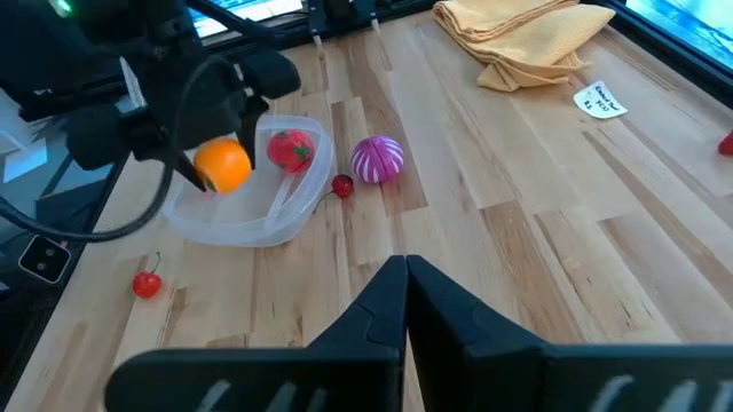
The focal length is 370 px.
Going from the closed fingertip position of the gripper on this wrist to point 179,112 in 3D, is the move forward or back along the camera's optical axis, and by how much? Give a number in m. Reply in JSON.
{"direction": "forward", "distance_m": 0.138}

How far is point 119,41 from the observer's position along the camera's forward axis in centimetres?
19.2

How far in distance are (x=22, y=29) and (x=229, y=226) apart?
7.62 inches

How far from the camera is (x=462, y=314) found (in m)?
0.070

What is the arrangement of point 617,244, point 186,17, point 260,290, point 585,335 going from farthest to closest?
point 260,290 → point 617,244 → point 585,335 → point 186,17

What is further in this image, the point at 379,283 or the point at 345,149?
the point at 345,149

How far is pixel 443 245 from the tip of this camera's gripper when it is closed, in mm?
238

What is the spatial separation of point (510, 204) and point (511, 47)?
0.281m

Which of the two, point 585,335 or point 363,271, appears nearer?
point 585,335

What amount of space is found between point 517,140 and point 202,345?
0.374 metres

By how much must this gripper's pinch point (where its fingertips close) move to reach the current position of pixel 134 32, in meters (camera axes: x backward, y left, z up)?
(-0.084, 0.136, 0.110)

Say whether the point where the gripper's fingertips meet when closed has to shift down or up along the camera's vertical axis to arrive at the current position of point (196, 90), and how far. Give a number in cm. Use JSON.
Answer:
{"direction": "up", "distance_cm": 9.7}

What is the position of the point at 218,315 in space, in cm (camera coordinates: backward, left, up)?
(-33.8, 14.1, -9.8)

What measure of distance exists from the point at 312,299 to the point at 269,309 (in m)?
0.039

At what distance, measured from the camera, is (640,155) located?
364mm

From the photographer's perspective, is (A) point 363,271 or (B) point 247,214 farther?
(B) point 247,214

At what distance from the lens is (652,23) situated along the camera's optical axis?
485mm

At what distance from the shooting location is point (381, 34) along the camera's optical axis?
2.137ft

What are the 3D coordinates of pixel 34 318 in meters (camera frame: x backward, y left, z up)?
(-0.375, 0.344, -0.113)

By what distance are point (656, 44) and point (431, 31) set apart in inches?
12.51

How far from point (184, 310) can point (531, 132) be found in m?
0.403

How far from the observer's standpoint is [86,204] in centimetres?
48.0

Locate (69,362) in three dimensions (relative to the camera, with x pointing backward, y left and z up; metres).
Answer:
(-0.335, 0.276, -0.141)

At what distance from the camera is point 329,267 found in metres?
0.348

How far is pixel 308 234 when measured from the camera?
381 mm

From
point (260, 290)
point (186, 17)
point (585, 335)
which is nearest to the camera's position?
point (186, 17)

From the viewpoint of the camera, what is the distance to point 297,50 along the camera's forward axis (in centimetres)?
67.5
